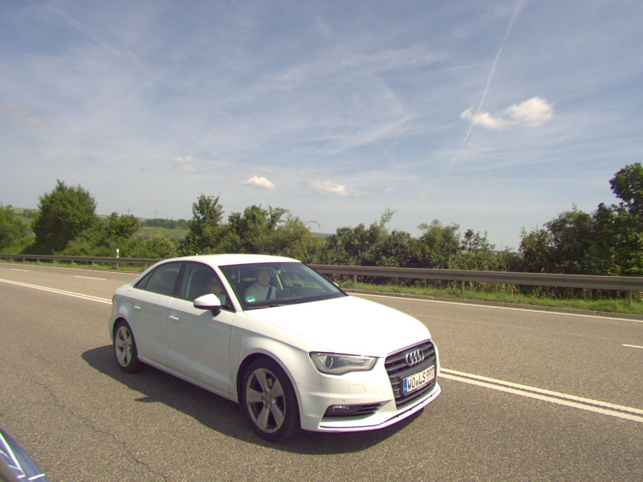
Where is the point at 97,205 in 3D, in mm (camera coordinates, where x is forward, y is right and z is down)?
(42280, -23291, -3596)

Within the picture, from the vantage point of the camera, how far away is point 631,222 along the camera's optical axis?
1125cm

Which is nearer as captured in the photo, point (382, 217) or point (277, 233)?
point (382, 217)

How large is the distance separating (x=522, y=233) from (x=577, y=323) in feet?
22.0

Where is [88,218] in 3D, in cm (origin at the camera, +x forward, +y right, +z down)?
(4136, -2372, -223)

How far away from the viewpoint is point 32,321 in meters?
8.42

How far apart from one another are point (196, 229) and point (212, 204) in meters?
1.90

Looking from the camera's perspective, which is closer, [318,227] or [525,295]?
[525,295]

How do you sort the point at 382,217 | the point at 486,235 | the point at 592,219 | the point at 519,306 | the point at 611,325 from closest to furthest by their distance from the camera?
the point at 611,325, the point at 519,306, the point at 592,219, the point at 486,235, the point at 382,217

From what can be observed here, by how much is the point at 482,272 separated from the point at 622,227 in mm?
4102

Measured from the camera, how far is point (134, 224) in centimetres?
3675

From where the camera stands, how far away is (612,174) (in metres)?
11.7

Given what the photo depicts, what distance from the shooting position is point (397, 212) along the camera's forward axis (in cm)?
1757

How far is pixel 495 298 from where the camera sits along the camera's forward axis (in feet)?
36.4

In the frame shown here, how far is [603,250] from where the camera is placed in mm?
11616

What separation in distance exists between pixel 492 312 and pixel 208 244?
19.6 metres

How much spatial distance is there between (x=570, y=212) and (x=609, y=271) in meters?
2.21

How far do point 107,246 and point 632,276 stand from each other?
36.4m

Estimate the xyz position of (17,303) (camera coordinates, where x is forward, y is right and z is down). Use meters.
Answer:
(11.33, -8.44, 1.69)

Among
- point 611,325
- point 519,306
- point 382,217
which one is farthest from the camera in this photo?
point 382,217

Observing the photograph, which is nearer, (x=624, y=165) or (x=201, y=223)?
(x=624, y=165)

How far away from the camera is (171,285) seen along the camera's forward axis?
6.07 meters

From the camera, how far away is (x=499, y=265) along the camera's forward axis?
45.7 ft
